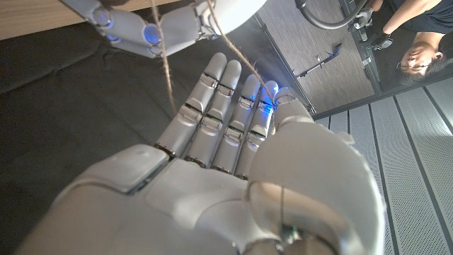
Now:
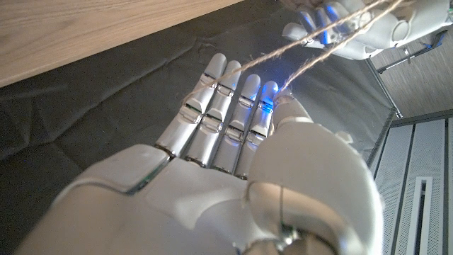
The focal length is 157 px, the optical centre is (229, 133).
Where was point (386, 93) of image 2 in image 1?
[303, 93]
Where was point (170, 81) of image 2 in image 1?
[61, 93]
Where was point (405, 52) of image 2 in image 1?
[318, 59]
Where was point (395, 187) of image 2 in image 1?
hidden
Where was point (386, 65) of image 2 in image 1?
[307, 69]
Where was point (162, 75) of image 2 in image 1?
[48, 86]
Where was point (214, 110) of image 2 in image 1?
moved
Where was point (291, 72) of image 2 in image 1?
hidden
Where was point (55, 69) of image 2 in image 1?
out of view
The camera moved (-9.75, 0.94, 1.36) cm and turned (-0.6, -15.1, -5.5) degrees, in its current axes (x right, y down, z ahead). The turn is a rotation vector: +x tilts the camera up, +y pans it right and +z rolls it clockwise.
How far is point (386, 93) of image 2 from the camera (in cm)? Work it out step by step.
Match in image 1: (303, 93)
Lens distortion: small
Without the rotation = (303, 93) rotated by (0.6, 15.1, 5.5) degrees = (367, 94)
Shift in x = 367 - 386 = -19 px
Pixels from centre = 367 - 229 = 138 px
Depth = (focal length * move right - pixels from centre * move ahead) / shift = (157 * (-9.75) - 138 * 1.36) / (-19) = (-1530.75 - 187.68) / (-19) = -1718.43 / (-19) = 90.4 cm
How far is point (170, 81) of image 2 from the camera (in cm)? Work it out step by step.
Match in image 1: (61, 93)
Lens distortion: small, but non-square pixels can throw off triangulation
Estimated depth ≈ 39.9 cm
